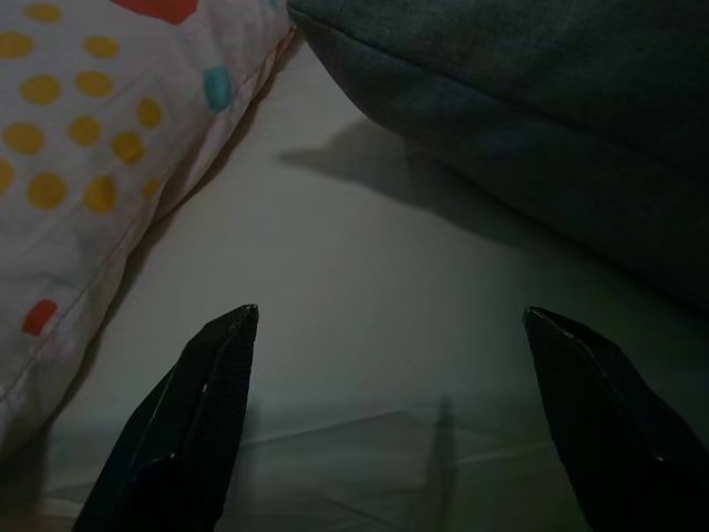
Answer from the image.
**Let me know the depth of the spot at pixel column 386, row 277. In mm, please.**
The spot at pixel column 386, row 277 appears at a camera distance of 238 mm.

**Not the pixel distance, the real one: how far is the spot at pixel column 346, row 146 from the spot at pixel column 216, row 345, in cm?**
A straight line from the spot at pixel column 346, row 146 to the spot at pixel column 216, row 345 would be 26.0 cm long.

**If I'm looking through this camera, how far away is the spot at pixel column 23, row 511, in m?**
From where the picture was taken, the spot at pixel column 23, row 511 is about 0.170 m away.

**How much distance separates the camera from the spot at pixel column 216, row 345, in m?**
The spot at pixel column 216, row 345 is at a depth of 0.087 m.

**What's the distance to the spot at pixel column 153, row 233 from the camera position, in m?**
The spot at pixel column 153, row 233 has a depth from the camera of 0.260 m.

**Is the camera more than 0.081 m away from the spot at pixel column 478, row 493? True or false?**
true

